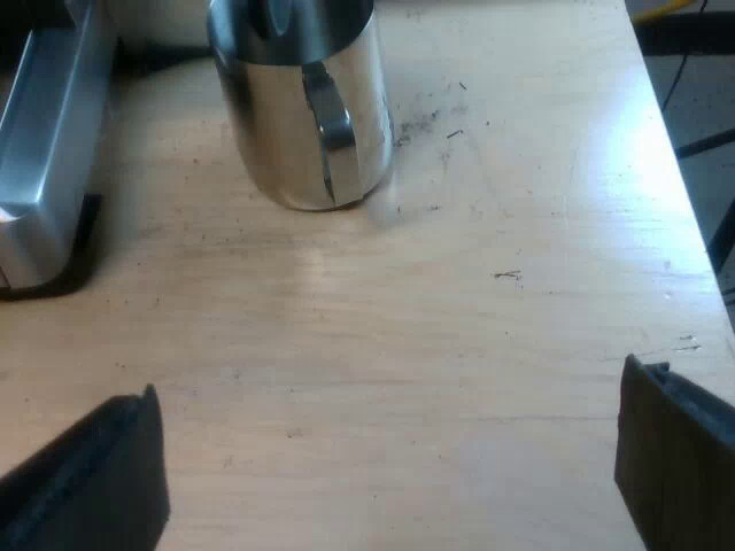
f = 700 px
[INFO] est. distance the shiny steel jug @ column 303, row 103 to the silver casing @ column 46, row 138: 121mm
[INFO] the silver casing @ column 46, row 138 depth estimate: 316mm
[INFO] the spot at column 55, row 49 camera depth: 352mm
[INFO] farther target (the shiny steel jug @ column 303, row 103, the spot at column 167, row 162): the spot at column 167, row 162
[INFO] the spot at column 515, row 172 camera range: 358mm
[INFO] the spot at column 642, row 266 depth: 322mm
